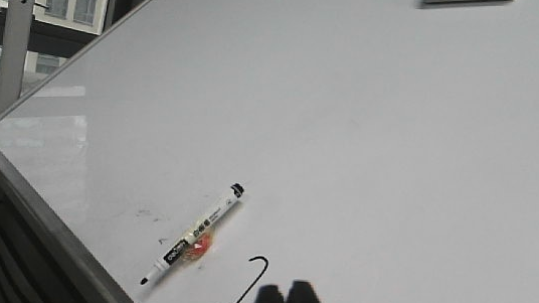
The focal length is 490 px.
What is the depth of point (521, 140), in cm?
44.7
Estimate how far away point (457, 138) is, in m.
0.474
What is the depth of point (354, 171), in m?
0.497
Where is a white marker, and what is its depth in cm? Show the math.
Location: (162, 264)
Edges: (141, 284), (241, 187)
Size in pixels = √((241 - 141)² + (284 - 187)²) = 139 px
Real size ≈ 13.7 cm
Depth = focal length × real size / size in pixels = 490 × 13.7 / 139 = 48.3 cm
